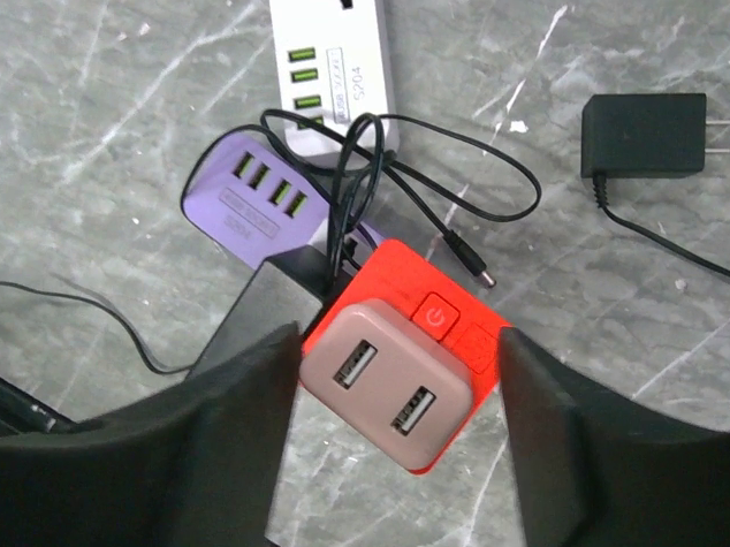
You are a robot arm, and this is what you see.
**Question:** If this photo were rotated a quarter turn anticlockwise, which part would the purple USB strip at column 251, row 202 end up in, bottom or top?
**Answer:** bottom

**Question:** Suppose the pinkish-grey USB charger plug at column 387, row 384 and the loose black adapter at column 643, row 136 switched positions. On which side of the loose black adapter at column 643, row 136 would the pinkish-grey USB charger plug at column 387, row 384 then be, right or left?
**Answer:** right

**Question:** Picture this frame reflected across its vertical center line. On which side of the loose black adapter at column 643, row 136, left or right, does the pinkish-grey USB charger plug at column 387, row 384 land?
**Answer:** right

**Question:** From the viewpoint of someone facing the lens, which side is the red socket block at column 478, row 348 on when compared to the purple USB strip at column 251, row 202, right or left?
**Answer:** left

**Question:** If a sonar at the camera pinged, whose echo would come back last, the purple USB strip at column 251, row 202 or the pinkish-grey USB charger plug at column 387, row 384?
**Answer:** the purple USB strip

